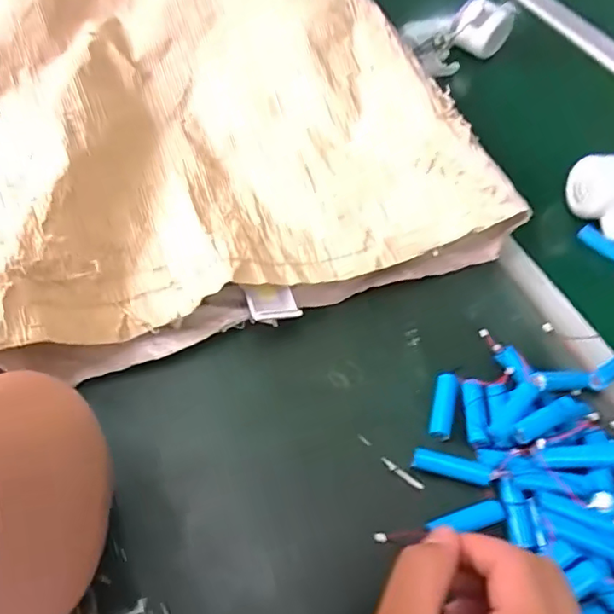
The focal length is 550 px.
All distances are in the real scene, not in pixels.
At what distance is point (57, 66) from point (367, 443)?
44.9cm

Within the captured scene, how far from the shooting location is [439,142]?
0.49 m

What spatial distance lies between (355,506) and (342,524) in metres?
0.01

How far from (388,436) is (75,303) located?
0.25 metres

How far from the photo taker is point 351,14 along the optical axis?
1.878ft

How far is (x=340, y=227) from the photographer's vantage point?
1.561 feet

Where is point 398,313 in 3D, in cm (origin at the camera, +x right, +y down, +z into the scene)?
(7.6, 0.5, 48.0)

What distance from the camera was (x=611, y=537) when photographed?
1.199 feet

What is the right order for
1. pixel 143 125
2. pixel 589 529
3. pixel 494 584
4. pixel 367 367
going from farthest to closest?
pixel 143 125 > pixel 367 367 > pixel 589 529 > pixel 494 584

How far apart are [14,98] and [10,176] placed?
0.12 metres

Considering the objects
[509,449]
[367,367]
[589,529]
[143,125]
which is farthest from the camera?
[143,125]

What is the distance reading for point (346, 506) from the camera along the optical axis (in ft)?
1.27

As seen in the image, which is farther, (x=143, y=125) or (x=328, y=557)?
(x=143, y=125)

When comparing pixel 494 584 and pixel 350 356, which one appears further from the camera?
pixel 350 356

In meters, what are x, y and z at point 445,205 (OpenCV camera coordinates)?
(0.114, -0.086, 0.474)

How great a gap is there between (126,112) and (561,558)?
50.4cm

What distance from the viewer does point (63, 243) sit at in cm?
40.5

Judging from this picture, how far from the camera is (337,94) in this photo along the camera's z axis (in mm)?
549

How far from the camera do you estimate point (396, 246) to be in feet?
1.53

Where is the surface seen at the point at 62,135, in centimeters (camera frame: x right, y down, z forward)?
(-20.6, -14.5, 43.9)

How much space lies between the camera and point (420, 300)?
0.49m

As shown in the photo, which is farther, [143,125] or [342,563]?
[143,125]

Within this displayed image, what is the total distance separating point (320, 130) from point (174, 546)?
38.6 cm
